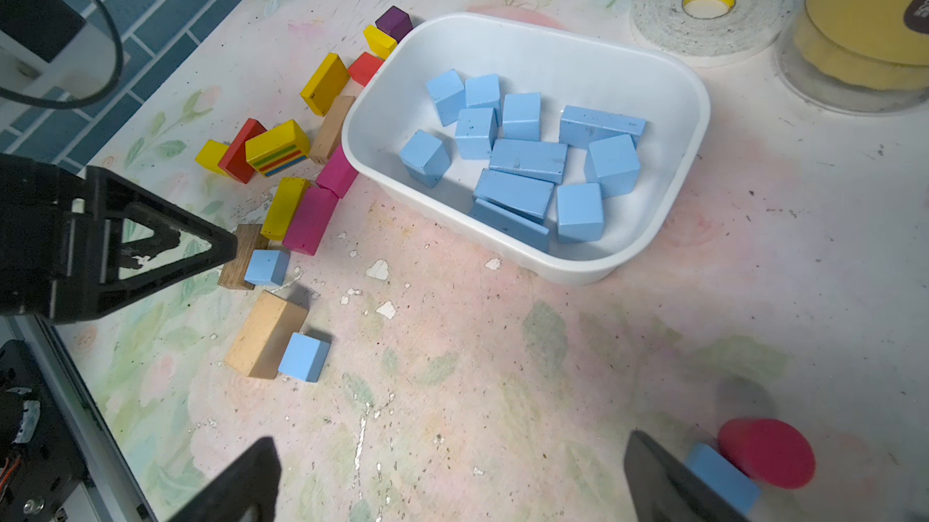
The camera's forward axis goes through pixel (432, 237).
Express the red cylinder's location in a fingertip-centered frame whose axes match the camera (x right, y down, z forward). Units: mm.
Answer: [164, 45, 82]
